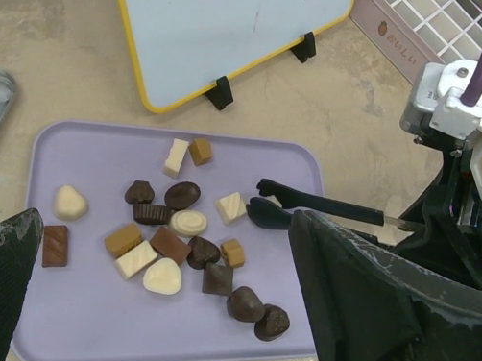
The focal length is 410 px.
The lavender tray @ (x=95, y=324) sits toward which compass direction, west or east, if this photo was taken with the camera level and looking south? Return JSON. Answer: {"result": "east"}
Suppose the image is cut down the middle and the two halves trade places. Would the part of the lavender tray @ (x=95, y=324) then sit in the right-hand half? Return JSON. Answer: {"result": "yes"}
